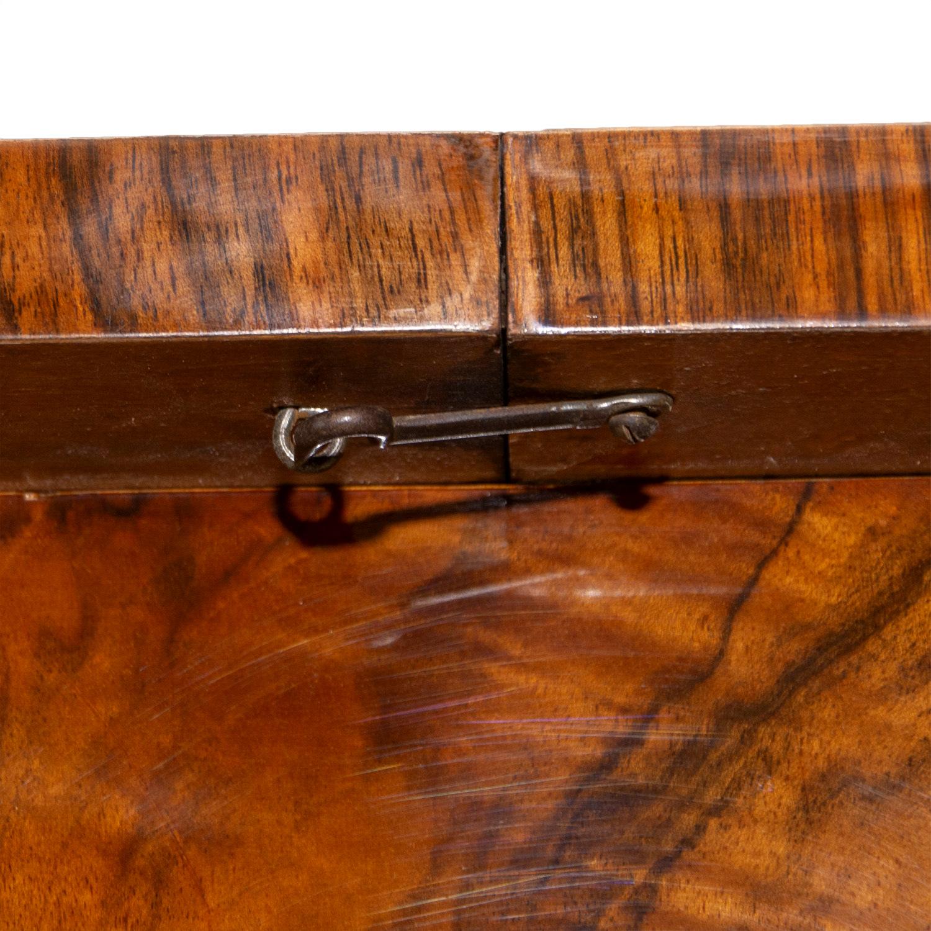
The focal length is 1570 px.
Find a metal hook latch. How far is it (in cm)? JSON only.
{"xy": [378, 424], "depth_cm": 20.2}
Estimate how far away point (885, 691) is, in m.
0.218
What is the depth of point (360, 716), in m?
0.221
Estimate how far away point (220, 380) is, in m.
0.211
